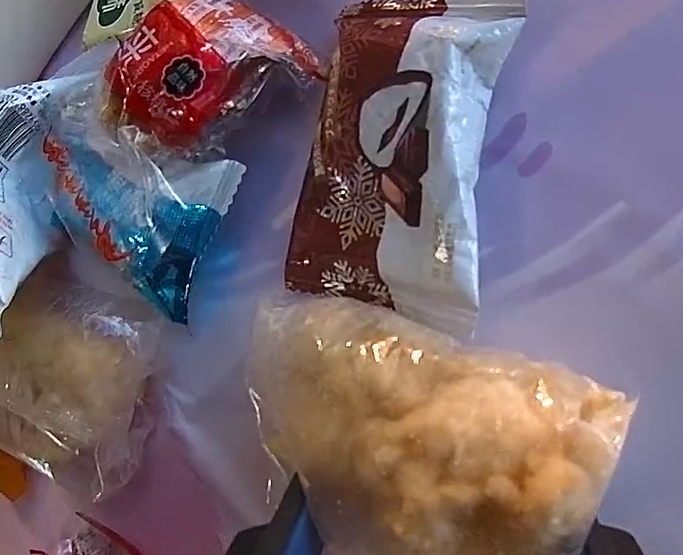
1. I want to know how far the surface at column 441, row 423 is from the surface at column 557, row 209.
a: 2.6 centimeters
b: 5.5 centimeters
b
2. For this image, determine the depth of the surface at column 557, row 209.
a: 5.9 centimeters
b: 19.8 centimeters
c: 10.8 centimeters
c
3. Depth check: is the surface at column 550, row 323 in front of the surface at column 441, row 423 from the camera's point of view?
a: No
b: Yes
a
